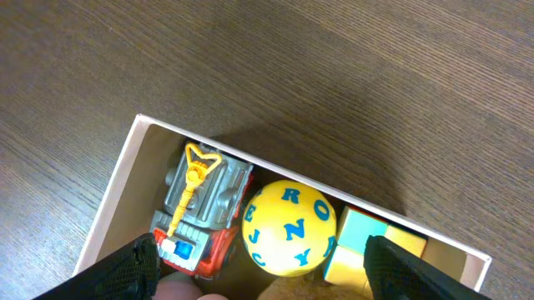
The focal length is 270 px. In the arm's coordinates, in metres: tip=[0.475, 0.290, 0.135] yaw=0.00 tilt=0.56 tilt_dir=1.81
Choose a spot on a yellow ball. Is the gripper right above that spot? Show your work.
Yellow ball: at (288, 227)
Where the gripper would land: (282, 218)
Error right in the image ≈ 0.004 m
Error up in the image ≈ -0.005 m
Image right, in the arm's axes = (cos(yaw), sin(yaw)) = (cos(0.00), sin(0.00)) = (1.000, 0.000)
Image up, in the arm's axes = (-sin(yaw), cos(yaw)) = (0.000, 1.000)
Move = error right × image right + error up × image up = 0.004 × (1.000, 0.000) + (-0.005) × (0.000, 1.000) = (0.004, -0.005) m
Goal = tip + move = (0.475, 0.290) + (0.004, -0.005) = (0.479, 0.285) m
Distance to move = √(0.004² + (-0.005)²) = 0.006 m
Lined up (within 0.02 m)? 0.006 < 0.02, so yes
